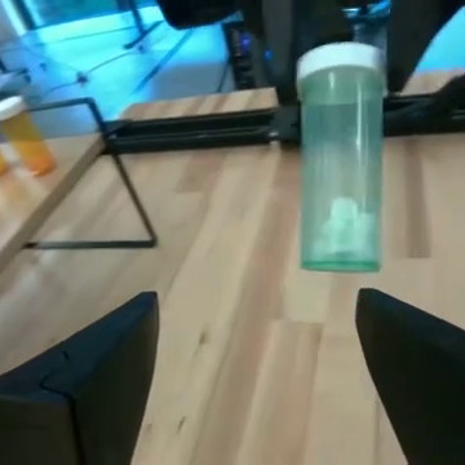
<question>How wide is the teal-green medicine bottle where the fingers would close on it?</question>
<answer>22 mm</answer>
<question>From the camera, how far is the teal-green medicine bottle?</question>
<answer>113 mm</answer>
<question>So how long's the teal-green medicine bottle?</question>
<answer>63 mm</answer>
